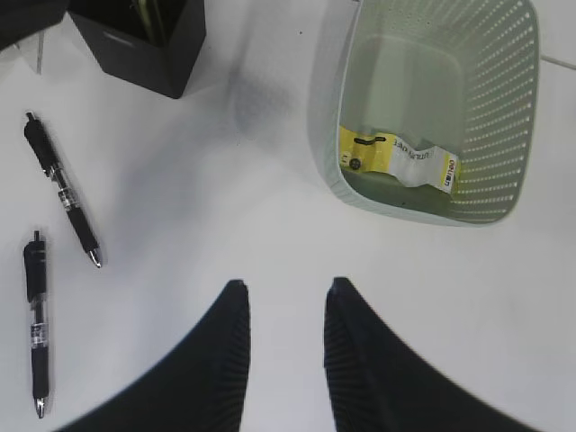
<question>If this photo were cut into a left photo and a right photo, which one, right or left, would the black pen at 34,132 mostly be missing from?</question>
<answer>right</answer>
<question>If a printed copy of the photo were rotated by 180 degrees once, where would the basket at 441,74 be, right or left?</question>
<answer>left</answer>
